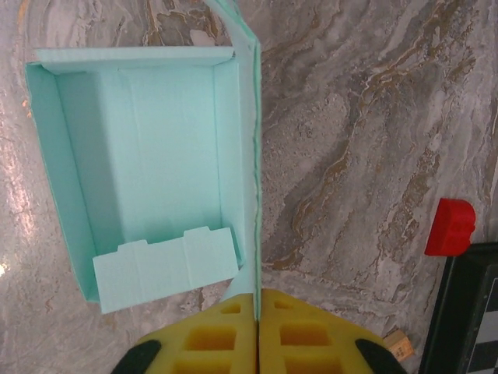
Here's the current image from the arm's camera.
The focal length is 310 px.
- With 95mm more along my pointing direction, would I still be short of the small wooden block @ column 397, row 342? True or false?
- True.
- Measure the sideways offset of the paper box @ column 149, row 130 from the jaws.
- For the paper box @ column 149, row 130: 7.3cm to the left.
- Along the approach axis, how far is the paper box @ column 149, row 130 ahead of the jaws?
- That'd be 14.7cm.
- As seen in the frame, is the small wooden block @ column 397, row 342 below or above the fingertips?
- The small wooden block @ column 397, row 342 appears below the fingertips in the frame.
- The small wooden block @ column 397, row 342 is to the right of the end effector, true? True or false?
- True.
